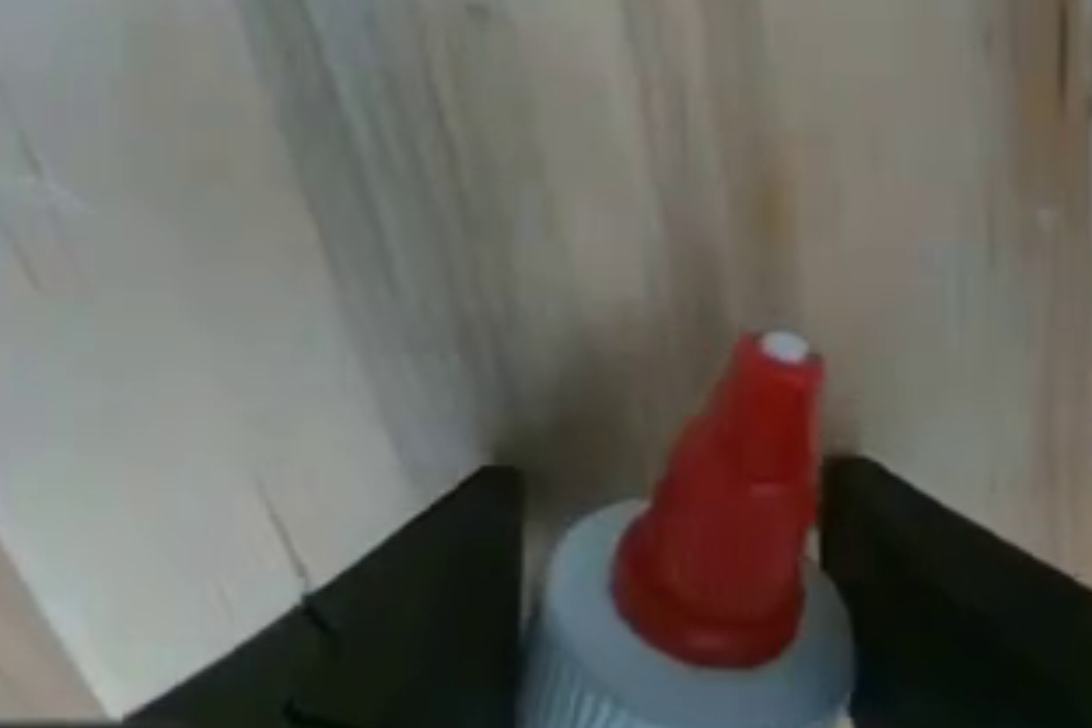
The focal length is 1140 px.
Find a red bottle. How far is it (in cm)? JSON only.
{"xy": [684, 698], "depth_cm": 8.6}
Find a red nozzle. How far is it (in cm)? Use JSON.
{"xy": [705, 572], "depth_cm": 8.6}
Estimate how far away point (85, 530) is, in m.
0.115
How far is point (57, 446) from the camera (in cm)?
11.0
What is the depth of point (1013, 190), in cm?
9.3
